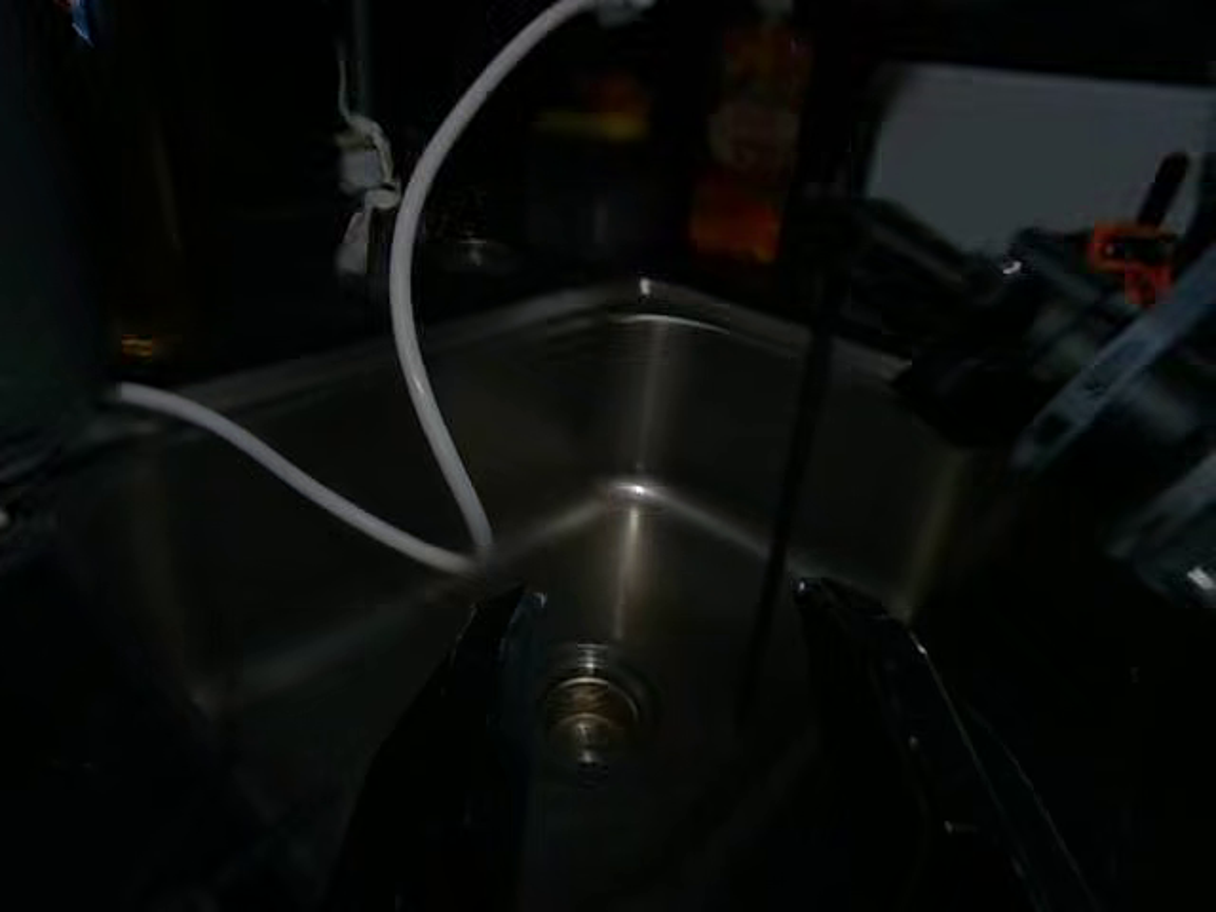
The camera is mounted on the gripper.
Estimate the drain @ 593,702's real width, not how big it looks in the image. (Unit: m) Leave out the unit.
Answer: 0.075
